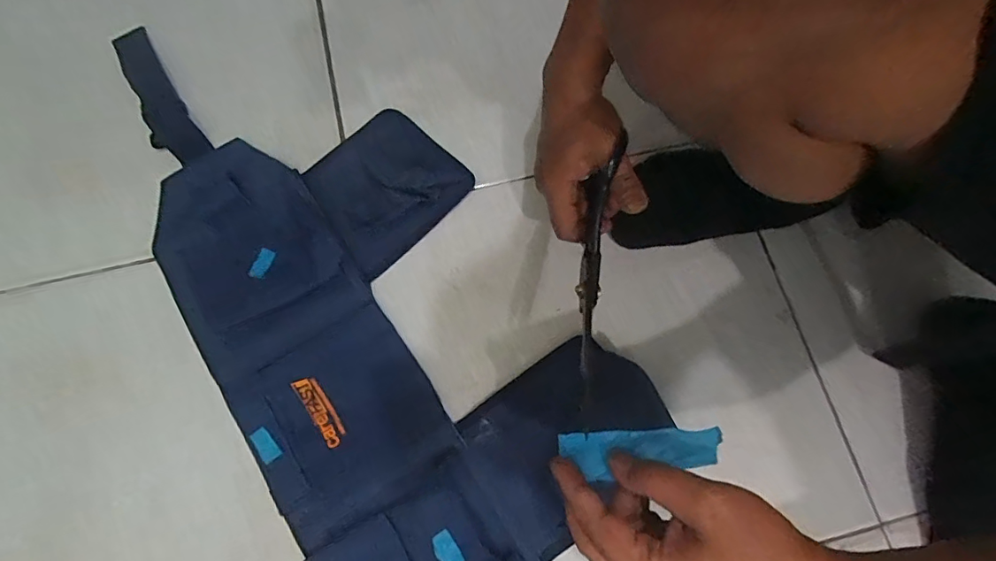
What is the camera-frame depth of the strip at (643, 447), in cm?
30.9
